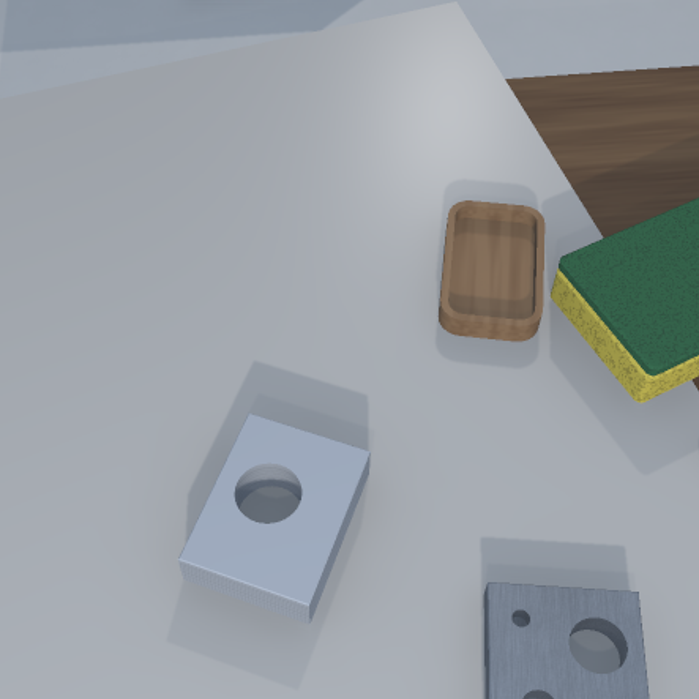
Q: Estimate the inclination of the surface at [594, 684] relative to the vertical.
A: 90 degrees
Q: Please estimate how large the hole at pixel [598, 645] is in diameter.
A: 0.8 inches
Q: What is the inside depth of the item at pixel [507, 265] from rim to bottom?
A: 0.3 inches
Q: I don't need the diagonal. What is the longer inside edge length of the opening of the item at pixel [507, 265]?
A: 2.5 inches
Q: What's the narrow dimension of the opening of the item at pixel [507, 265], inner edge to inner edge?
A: 1.5 inches
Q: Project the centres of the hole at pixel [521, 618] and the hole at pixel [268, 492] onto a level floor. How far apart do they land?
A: 4.0 inches
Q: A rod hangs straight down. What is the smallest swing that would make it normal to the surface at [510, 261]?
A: 0 degrees
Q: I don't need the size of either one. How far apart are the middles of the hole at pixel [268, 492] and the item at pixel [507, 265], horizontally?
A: 6.0 inches
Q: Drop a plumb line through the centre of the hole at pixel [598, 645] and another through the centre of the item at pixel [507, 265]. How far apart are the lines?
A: 6.9 inches
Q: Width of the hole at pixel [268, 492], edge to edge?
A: 1.0 inches
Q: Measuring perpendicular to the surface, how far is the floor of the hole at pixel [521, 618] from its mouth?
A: 0.3 inches
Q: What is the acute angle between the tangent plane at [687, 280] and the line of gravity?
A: 90 degrees
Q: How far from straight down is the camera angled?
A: 35 degrees
